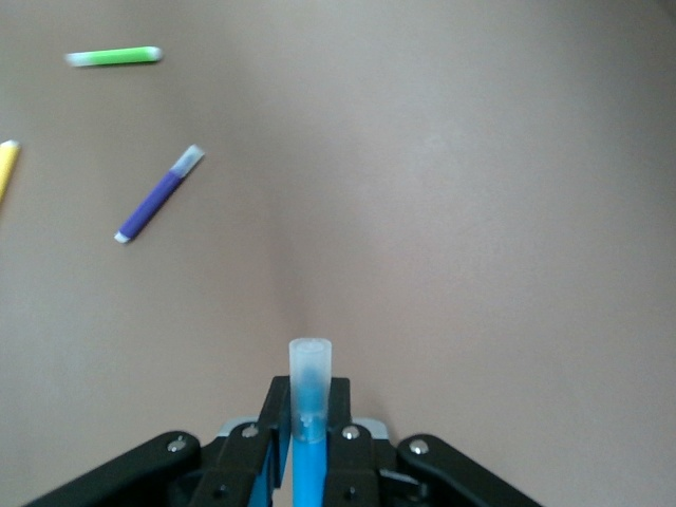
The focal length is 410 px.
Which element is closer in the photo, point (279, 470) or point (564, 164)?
point (279, 470)

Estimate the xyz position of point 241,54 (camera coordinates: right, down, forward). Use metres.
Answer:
(-0.111, -0.224, 0.453)

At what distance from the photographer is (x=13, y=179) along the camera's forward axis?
520 millimetres

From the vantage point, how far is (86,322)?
0.448 metres

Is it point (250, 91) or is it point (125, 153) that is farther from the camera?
point (125, 153)

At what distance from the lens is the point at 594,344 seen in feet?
1.020

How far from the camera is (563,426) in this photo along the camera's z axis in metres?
0.307

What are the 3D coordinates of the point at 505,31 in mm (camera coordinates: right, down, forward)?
(152, -206, 373)

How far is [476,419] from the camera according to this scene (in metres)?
0.324

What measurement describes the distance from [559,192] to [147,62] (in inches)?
18.81

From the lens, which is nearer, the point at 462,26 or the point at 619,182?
the point at 619,182

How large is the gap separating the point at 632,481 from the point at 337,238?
11.47 inches

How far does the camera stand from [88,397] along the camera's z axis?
43.0 cm

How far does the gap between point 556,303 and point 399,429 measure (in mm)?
163

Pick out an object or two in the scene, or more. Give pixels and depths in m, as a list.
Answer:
- blue marker (310, 376): 0.149 m
- purple pen (160, 194): 0.438 m
- green pen (114, 57): 0.497 m

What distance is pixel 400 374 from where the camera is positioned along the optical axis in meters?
0.347

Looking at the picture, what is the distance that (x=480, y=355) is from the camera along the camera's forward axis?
0.332 metres

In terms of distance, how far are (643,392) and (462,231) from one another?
0.178 metres
